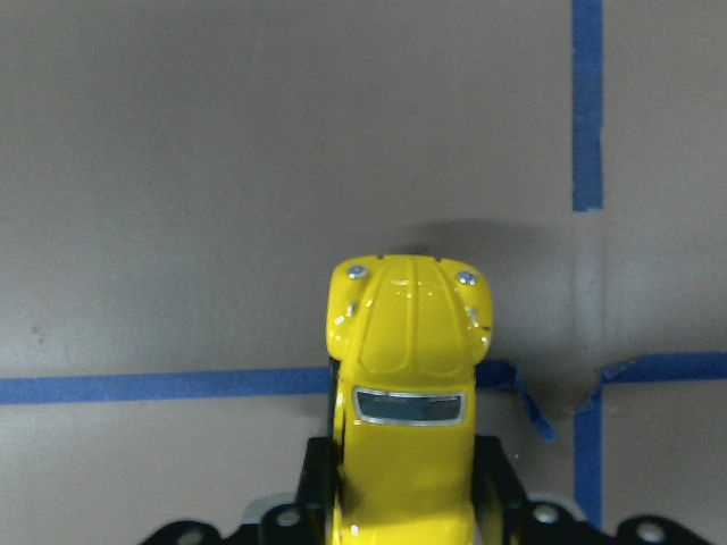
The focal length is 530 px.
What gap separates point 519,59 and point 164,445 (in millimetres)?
191

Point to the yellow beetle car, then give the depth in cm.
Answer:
(403, 396), 13.8 cm

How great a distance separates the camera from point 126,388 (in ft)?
0.65

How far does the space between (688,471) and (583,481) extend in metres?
0.04

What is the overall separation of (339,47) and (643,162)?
112 mm

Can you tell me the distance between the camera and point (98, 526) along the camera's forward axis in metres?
0.21

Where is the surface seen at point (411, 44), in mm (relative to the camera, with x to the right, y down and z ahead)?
(15, -78, 180)

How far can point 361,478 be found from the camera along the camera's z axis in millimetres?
137

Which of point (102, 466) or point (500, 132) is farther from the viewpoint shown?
point (102, 466)

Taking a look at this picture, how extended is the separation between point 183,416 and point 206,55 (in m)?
0.13

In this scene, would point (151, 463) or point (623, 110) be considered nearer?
point (623, 110)

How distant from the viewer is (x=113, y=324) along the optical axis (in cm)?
19.6

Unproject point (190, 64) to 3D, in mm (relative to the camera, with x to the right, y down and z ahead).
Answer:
(-62, -73, 184)

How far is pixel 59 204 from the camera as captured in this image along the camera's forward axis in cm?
19.1

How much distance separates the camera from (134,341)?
0.20 m

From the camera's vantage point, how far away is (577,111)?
18.0cm

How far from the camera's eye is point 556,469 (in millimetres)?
195
